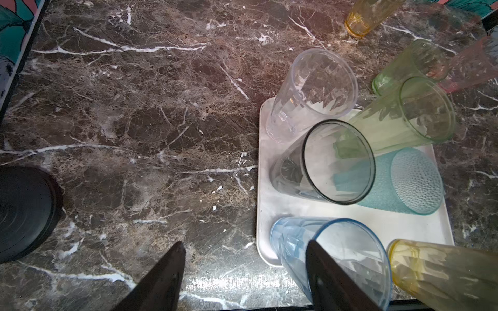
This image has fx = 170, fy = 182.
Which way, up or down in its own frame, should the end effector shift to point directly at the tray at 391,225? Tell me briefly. Shift down.
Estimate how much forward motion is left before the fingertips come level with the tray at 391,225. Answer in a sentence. Along the gripper's pointing direction, the tray at 391,225 lies ahead of the fingertips by 171mm.
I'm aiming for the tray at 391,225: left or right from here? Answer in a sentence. To grasp the tray at 391,225, the jaws have to slide right.
